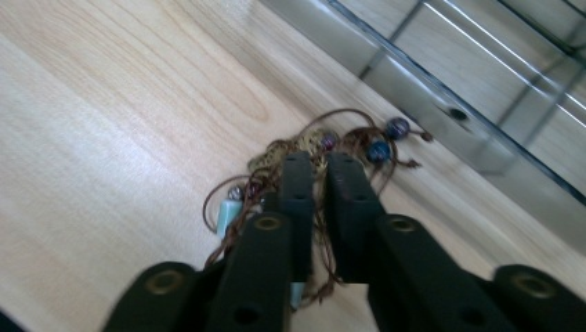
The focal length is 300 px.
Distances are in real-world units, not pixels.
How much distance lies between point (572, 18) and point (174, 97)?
174 mm

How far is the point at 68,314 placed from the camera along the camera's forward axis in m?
0.128

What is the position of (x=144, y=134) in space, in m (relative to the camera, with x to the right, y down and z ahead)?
(-0.064, -0.013, 0.129)

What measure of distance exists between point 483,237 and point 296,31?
12.0 cm

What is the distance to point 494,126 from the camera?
12.9cm

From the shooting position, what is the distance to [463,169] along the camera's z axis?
0.129 m

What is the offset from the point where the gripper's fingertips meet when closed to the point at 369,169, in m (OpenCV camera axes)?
(0.024, -0.005, 0.016)

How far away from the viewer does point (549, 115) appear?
0.129 meters

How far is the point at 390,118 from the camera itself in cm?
12.9

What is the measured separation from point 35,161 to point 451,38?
18.8cm

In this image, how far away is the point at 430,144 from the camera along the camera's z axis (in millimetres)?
129

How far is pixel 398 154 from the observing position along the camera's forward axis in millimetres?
129

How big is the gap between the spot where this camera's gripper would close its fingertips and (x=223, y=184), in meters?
0.042

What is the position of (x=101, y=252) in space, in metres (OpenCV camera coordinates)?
(-0.082, 0.037, 0.128)

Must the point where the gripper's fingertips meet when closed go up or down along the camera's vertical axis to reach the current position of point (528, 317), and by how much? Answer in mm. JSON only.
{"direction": "down", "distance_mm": 19}

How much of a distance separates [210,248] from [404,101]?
0.104 metres

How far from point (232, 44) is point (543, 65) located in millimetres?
135

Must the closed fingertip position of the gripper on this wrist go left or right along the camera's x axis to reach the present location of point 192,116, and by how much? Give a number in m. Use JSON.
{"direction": "left", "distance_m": 0.052}

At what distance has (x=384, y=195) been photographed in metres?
0.129

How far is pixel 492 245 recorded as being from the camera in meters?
0.129

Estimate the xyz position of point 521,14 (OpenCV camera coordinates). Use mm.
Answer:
(99, -65, 129)

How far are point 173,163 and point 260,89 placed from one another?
0.049 m
